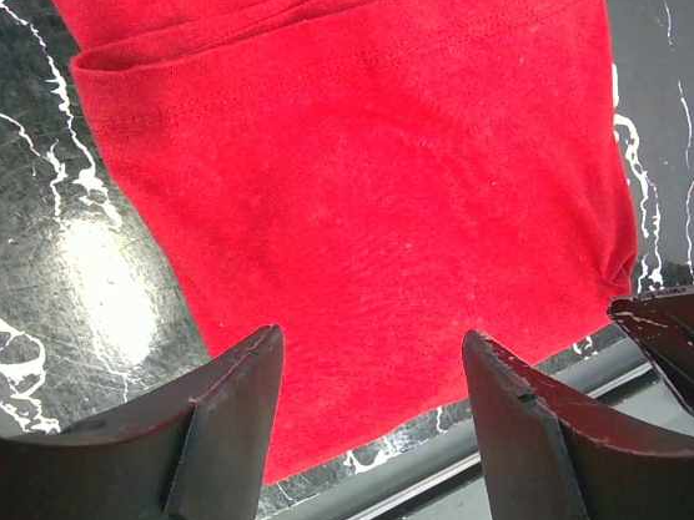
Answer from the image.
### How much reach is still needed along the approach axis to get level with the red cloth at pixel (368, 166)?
9.8 centimeters forward.

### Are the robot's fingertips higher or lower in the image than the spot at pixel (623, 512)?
Higher.

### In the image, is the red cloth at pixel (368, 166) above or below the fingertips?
Above.

